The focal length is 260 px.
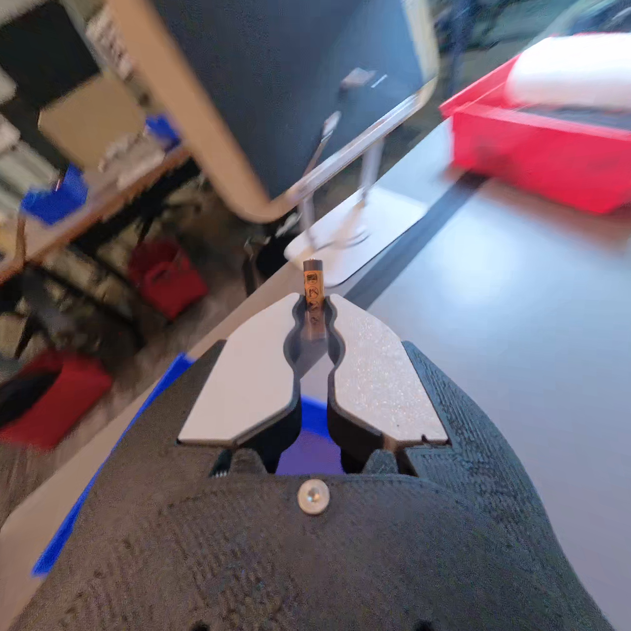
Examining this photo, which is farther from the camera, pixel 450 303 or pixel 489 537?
pixel 450 303

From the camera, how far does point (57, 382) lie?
129.5cm

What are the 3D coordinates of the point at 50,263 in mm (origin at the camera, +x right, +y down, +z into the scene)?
(-2813, -556, 2807)

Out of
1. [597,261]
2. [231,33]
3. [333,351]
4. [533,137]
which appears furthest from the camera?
[533,137]

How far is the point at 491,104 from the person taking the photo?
0.475 m

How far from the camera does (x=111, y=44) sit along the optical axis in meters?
1.818

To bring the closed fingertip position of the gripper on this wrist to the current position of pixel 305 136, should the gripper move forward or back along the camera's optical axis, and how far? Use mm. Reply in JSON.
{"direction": "forward", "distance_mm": 173}

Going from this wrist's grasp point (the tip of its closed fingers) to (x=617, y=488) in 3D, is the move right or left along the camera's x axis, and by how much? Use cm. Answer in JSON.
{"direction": "right", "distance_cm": 24.7}

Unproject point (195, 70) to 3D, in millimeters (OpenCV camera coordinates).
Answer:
(-117, -239, 258)

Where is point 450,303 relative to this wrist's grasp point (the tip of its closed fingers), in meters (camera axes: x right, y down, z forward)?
(0.181, -0.007, 0.210)

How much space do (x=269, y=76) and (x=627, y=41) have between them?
46.7 cm

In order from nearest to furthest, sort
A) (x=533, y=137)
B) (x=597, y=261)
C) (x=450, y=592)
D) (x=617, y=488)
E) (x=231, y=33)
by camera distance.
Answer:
(x=450, y=592) < (x=617, y=488) < (x=231, y=33) < (x=597, y=261) < (x=533, y=137)

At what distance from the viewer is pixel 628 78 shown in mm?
342

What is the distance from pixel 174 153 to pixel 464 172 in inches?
48.26

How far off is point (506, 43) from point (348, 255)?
10.881ft

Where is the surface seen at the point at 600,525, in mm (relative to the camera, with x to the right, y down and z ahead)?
(224, 165, 208)

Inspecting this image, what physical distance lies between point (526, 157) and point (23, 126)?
100.42 inches

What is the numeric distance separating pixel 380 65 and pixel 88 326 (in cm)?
243.4

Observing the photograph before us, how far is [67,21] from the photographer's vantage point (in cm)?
86.6

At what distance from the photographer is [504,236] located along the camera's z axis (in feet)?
1.262

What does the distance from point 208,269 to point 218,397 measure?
195.8 cm

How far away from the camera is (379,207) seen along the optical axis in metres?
0.502

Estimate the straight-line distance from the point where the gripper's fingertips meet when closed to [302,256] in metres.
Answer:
0.369

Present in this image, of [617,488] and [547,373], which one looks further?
[547,373]

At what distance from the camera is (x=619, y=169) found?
30.2 cm

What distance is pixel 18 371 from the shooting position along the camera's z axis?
1.503m

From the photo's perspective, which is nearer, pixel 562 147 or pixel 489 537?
pixel 489 537
